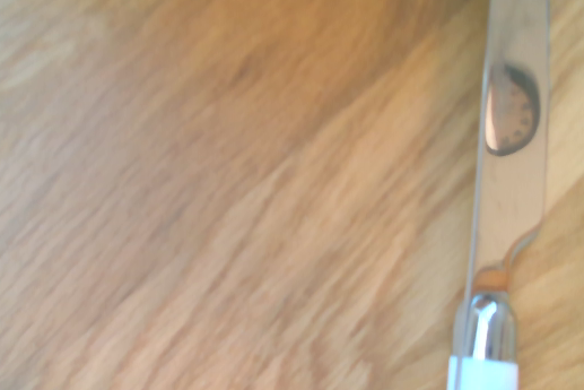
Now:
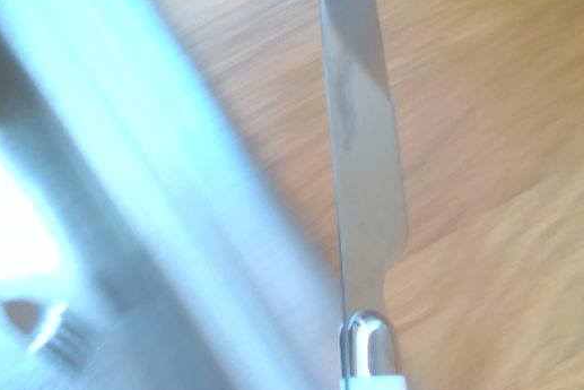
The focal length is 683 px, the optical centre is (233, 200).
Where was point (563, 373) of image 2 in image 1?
out of view
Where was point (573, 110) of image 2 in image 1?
[195, 160]
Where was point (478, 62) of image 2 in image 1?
[48, 111]
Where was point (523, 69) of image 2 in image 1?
[117, 111]
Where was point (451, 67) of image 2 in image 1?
[7, 125]
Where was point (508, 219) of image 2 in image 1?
[111, 343]
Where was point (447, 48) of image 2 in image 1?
[0, 96]
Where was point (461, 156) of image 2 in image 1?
[33, 259]
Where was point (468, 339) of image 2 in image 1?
out of view
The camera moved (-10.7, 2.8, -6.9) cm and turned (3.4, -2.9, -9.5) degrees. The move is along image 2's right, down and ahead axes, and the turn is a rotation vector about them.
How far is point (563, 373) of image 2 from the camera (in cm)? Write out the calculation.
Match in image 1: out of view, so can't triangulate
Depth ≈ 20.1 cm
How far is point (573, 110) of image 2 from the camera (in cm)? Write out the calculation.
Match in image 1: (195, 160)
Lens distortion: small
With the camera's turn undone = (195, 160) rotated by (-3.4, 2.9, 9.5) degrees = (233, 198)
Shift in x = 233 − 573 = -340 px
Pixels from centre = 233 − 233 = 0 px
Depth = (focal length × move right − pixels from centre × move ahead) / shift = (683 × (-10.7) − 0 × (-6.9)) / (-340) = (-7308.1 − 0) / (-340) = -7308.1 / (-340) = 21.5 cm
